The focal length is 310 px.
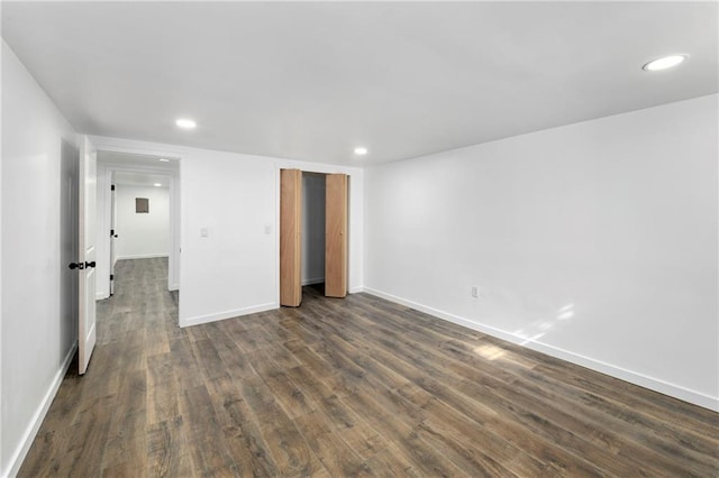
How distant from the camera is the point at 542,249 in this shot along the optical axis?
3154 millimetres

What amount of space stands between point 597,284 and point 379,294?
314 cm

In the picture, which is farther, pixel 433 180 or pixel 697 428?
pixel 433 180

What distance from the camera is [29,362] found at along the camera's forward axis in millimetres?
1878

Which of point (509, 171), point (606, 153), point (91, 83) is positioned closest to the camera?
point (91, 83)

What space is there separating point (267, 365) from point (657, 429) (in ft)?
9.58

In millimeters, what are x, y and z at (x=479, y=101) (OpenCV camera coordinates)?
(896, -1031, 2324)

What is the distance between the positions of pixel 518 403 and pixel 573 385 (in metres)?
0.63

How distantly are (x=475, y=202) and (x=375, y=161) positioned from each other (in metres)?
1.74

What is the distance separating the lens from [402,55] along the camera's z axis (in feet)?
5.43

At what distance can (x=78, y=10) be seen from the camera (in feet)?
4.30

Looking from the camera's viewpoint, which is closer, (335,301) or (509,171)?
(509,171)

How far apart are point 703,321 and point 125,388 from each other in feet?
14.5

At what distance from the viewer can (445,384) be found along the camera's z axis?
2.55 metres

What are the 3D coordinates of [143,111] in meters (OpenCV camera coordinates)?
(-1.79, -1.05, 2.56)

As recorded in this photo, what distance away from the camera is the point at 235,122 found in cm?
284

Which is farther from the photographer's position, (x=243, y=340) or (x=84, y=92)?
(x=243, y=340)

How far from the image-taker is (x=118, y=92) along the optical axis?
2.17m

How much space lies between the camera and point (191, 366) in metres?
2.85

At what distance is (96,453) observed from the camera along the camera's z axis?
177cm

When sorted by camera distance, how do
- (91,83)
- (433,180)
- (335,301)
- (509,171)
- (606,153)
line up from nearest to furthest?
(91,83) < (606,153) < (509,171) < (433,180) < (335,301)

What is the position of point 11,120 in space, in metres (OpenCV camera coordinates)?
(-1.82, -0.62, 1.62)

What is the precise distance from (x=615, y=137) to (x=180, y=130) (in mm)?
4011
